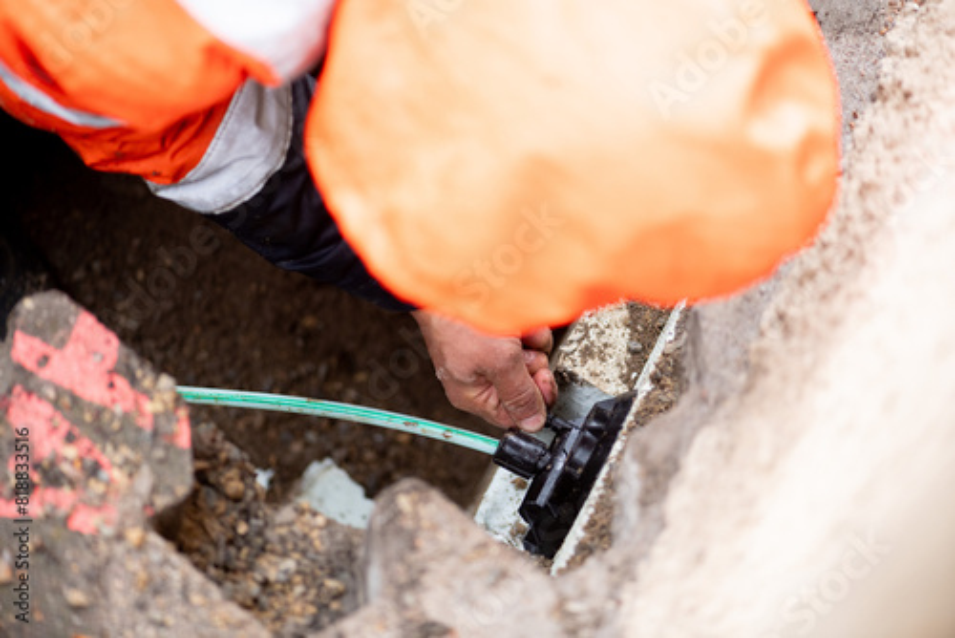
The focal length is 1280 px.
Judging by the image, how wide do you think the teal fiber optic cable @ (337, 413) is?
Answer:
About 1.1 centimetres across.
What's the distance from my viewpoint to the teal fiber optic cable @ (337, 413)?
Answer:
It's 90.0 centimetres away.
